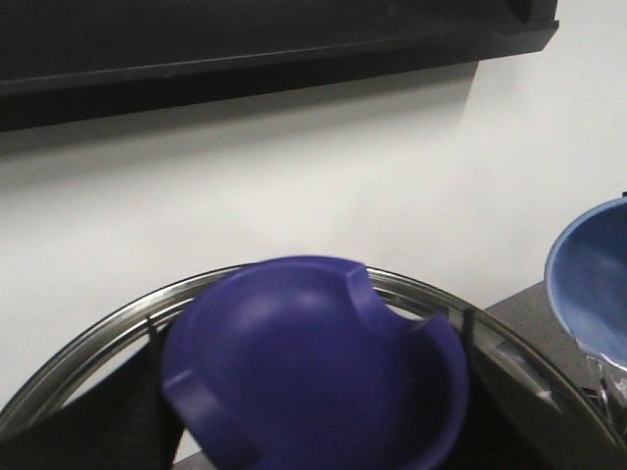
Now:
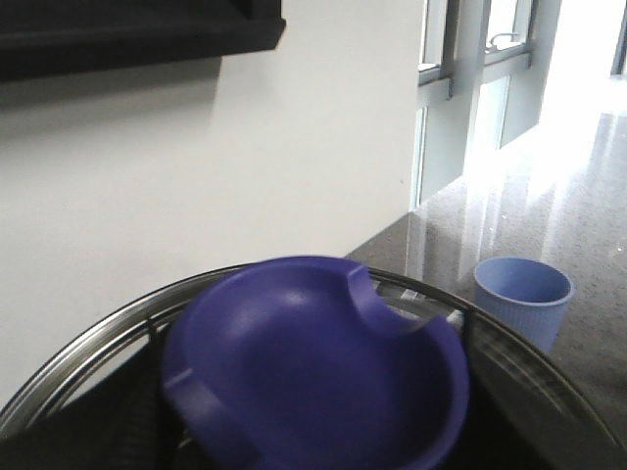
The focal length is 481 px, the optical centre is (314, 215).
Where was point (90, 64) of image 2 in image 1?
[390, 68]
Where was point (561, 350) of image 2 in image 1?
out of view
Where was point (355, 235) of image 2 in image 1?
hidden
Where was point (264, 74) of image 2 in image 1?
[514, 77]
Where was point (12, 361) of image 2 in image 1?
hidden
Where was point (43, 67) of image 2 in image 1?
[358, 70]
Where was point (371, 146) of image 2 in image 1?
[615, 155]
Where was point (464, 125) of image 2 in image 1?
out of view
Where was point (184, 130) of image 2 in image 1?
[436, 129]
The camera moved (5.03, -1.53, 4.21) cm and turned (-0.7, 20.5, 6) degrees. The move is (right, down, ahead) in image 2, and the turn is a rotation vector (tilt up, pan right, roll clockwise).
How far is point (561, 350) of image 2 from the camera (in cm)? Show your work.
Same point in image 1: out of view, so can't triangulate
Depth ≈ 48.9 cm
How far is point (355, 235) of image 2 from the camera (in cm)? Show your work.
Same point in image 1: hidden, so can't triangulate
Depth ≈ 68.0 cm
